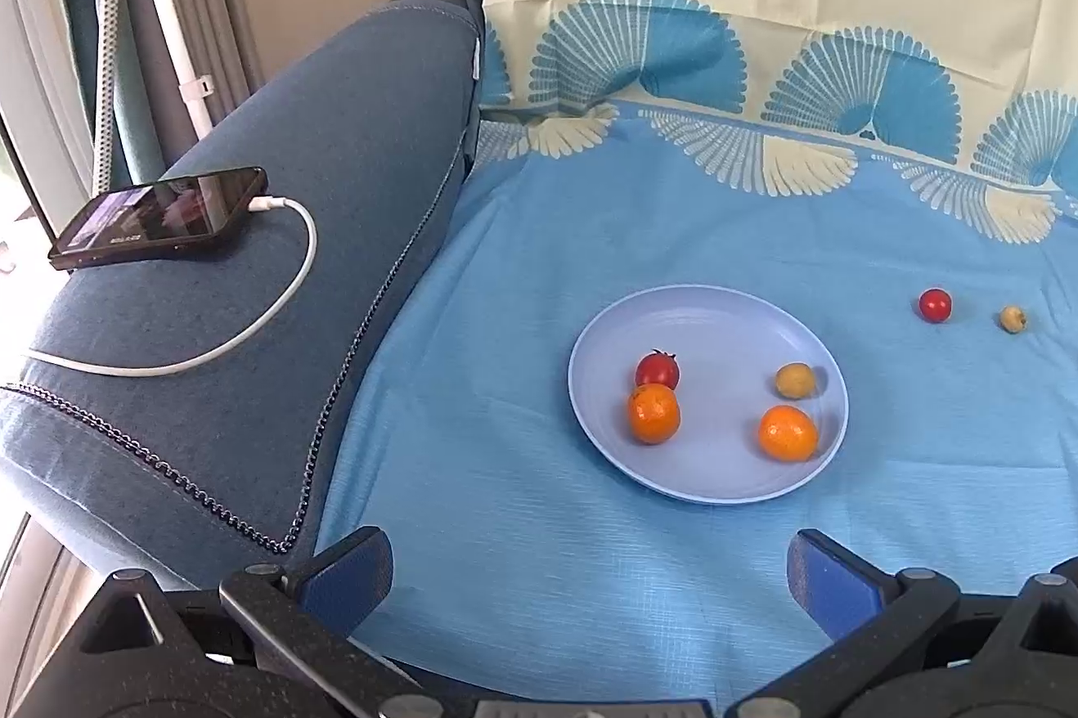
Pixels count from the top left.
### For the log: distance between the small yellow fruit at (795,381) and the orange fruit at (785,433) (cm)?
5.4

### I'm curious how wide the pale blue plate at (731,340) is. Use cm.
19.6

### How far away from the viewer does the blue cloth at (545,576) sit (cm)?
33.5

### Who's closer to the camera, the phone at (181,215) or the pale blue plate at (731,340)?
phone

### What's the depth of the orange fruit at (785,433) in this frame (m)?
0.378

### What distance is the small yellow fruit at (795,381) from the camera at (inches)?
16.4

